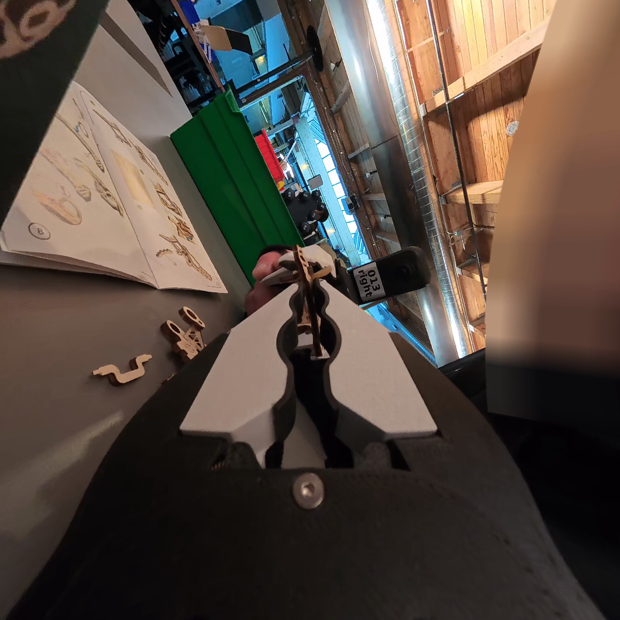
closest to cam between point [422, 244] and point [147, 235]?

Point [147, 235] is closer to the camera.

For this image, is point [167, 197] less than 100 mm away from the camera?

No.

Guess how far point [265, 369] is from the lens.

Roughly 80 mm from the viewpoint.

